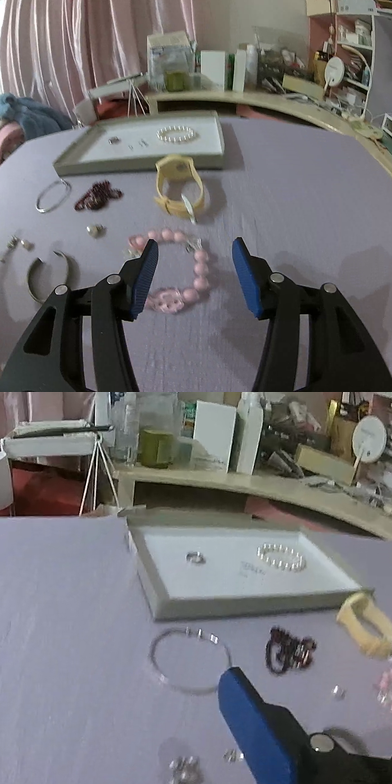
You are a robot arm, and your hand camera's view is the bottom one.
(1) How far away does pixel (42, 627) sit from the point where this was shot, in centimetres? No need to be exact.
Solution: Around 28 centimetres.
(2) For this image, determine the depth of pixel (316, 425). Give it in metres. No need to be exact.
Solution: Around 1.17 metres.
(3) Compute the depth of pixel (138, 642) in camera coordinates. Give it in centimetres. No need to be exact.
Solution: Around 29 centimetres.
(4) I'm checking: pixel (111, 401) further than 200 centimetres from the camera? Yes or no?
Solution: No.
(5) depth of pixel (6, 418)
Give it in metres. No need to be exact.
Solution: Around 0.88 metres.
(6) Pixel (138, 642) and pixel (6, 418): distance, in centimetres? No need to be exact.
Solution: Around 98 centimetres.
